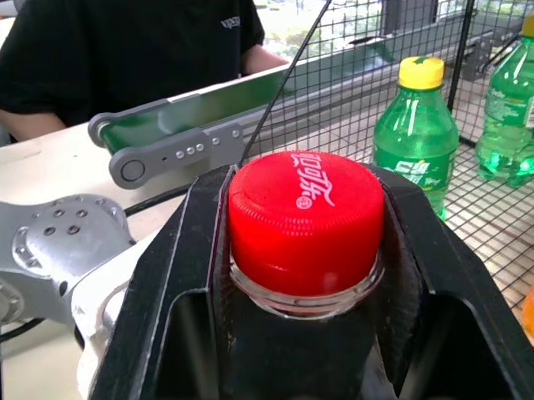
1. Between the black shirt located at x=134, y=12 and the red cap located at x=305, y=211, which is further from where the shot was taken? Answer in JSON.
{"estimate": "black shirt"}
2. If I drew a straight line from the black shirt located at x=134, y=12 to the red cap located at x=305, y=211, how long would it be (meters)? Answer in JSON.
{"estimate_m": 0.755}
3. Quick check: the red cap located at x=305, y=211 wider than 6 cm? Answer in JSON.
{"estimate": false}
